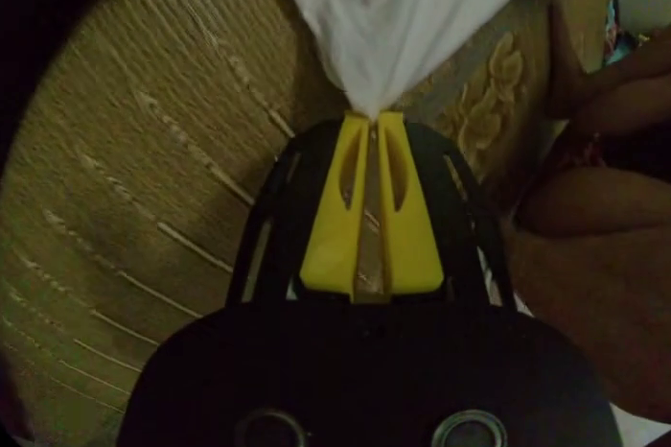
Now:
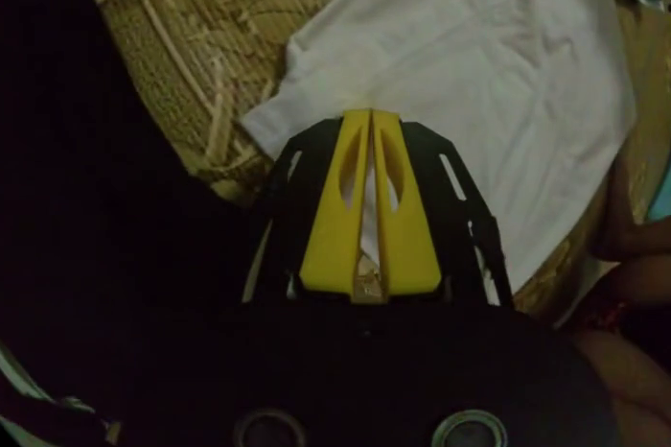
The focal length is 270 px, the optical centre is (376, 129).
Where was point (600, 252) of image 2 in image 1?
[553, 108]
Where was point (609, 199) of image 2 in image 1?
[552, 42]
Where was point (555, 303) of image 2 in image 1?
[517, 157]
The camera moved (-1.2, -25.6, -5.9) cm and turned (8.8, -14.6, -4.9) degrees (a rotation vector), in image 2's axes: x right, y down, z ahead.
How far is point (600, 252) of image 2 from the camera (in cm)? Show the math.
In image 1: (553, 108)
Lens distortion: too large to triangulate
Estimated depth ≈ 53.2 cm
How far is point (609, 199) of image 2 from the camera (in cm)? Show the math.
In image 1: (552, 42)
Lens distortion: too large to triangulate
Estimated depth ≈ 49.6 cm
